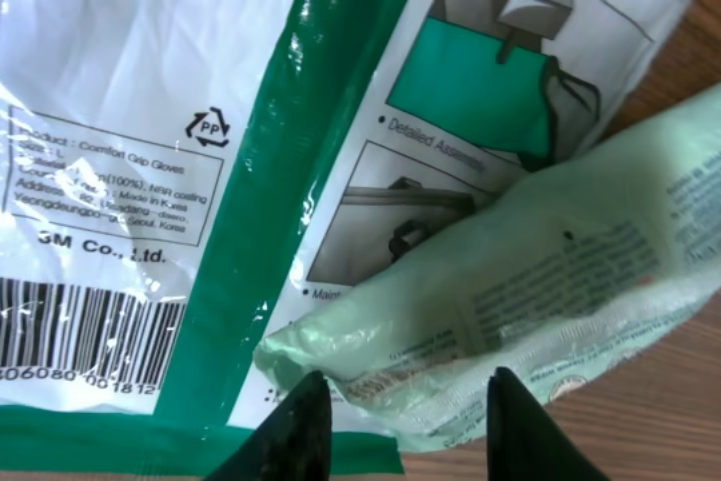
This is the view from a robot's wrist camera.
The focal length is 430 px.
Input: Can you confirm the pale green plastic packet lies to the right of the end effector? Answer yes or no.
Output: Yes
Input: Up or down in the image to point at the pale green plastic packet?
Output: Up
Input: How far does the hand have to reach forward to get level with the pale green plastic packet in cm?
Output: 0.7 cm
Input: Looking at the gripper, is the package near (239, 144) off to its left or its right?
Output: Left
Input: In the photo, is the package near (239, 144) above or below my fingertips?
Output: Above
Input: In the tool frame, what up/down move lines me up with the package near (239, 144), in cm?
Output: Up: 5.0 cm
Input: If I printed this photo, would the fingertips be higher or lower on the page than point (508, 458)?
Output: Higher
